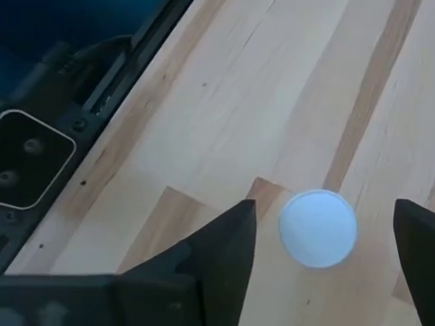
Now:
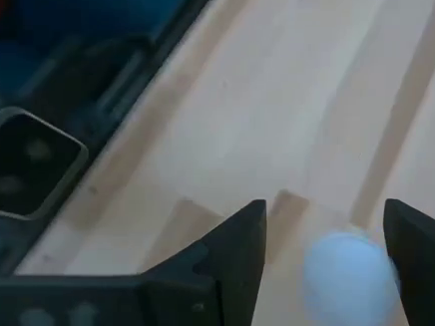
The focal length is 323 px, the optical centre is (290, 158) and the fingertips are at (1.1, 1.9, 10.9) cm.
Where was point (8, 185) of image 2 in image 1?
[6, 180]
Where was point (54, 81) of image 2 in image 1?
[47, 83]
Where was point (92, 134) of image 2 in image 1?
[81, 131]
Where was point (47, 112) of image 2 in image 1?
[41, 112]
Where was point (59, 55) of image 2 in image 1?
[49, 57]
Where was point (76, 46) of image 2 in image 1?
[66, 50]
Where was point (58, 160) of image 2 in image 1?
[52, 156]
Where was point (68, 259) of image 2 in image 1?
[61, 246]
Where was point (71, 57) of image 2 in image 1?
[62, 60]
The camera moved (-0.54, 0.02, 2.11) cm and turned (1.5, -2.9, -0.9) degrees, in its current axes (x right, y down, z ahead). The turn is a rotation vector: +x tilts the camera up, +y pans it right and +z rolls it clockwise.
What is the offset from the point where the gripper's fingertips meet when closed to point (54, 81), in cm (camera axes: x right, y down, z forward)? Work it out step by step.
In image 1: (47, 83)
Lens distortion: small
Without the rotation = (47, 83) rotated by (-1.5, 2.9, 0.9) degrees = (74, 91)
Parallax in x = 74 - 54 = 20 px
Pixels from centre = 74 - 290 = -216 px
Depth = (focal length · move right - pixels from centre · move ahead) / parallax = (323 · (-0.54) - (-216) · 2.11) / 20 = (-174.42 - (-455.76)) / 20 = 281.34 / 20 = 14.1 cm
Right of the camera = (x - centre x) · depth / focal length = (54 - 290) · 14.1 / 323 = -10.3 cm
Down from the camera = (y - centre y) · depth / focal length = (81 - 158) · 14.1 / 323 = -3.4 cm
From the fingertips = (right, down, depth) - fingertips = (-10.3, -3.4, 14.1) - (1.1, 1.9, 10.9) = (-11.4, -5.3, 3.2) cm
Would closing now pinch that exact spot? no
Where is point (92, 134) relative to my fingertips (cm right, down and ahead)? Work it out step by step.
In image 1: (81, 131)
Lens distortion: small
Without the rotation = (81, 131) rotated by (-1.5, 2.9, 0.9) degrees = (104, 137)
Parallax in x = 104 - 92 = 12 px
Pixels from centre = 104 - 290 = -186 px
Depth = (focal length · move right - pixels from centre · move ahead) / parallax = (323 · (-0.54) - (-186) · 2.11) / 12 = (-174.42 - (-392.46)) / 12 = 218.04 / 12 = 18.2 cm
Right of the camera ≈ -11.3 cm
Down from the camera ≈ -1.4 cm
From the fingertips = (right, down, depth) - fingertips = (-11.3, -1.4, 18.2) - (1.1, 1.9, 10.9) = (-12.4, -3.3, 7.3) cm
Would closing now pinch that exact spot? no
